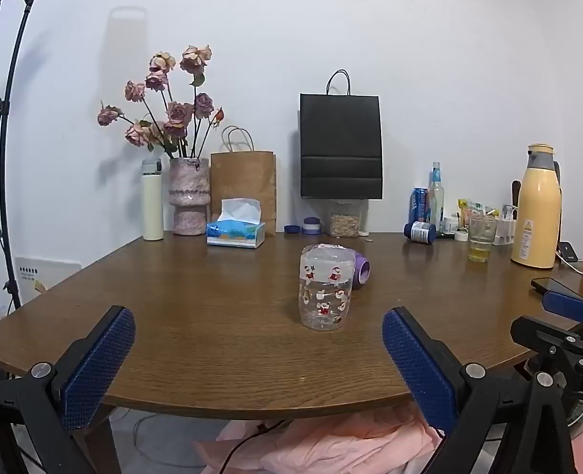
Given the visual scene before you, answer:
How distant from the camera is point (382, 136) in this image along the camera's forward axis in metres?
0.961

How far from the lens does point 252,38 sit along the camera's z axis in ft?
2.759

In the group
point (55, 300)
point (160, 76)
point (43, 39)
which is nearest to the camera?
point (55, 300)

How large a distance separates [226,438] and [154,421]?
69.2 cm

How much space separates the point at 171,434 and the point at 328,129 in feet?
3.701

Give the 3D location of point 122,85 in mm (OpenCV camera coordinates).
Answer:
(-591, -544, 818)

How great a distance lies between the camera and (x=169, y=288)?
437 millimetres

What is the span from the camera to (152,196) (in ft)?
2.429

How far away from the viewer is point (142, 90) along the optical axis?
2.260 ft

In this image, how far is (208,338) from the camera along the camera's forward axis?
306 mm

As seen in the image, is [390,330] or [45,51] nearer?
[390,330]

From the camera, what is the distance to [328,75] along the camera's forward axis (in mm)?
897

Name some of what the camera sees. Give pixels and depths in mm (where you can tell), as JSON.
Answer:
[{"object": "clear plastic cup", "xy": [324, 287]}, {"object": "tissue box", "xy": [237, 232], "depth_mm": 718}, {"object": "brown wooden table", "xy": [188, 315], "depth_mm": 356}, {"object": "white flask", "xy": [153, 201], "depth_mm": 745}]

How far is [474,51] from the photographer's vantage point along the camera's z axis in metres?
0.923

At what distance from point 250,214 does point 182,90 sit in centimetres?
51.0

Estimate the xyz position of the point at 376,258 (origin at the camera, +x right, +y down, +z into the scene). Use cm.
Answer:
(20.2, 5.2, 67.9)

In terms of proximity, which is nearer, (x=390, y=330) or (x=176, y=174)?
(x=390, y=330)

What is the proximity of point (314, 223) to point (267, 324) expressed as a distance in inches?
24.68
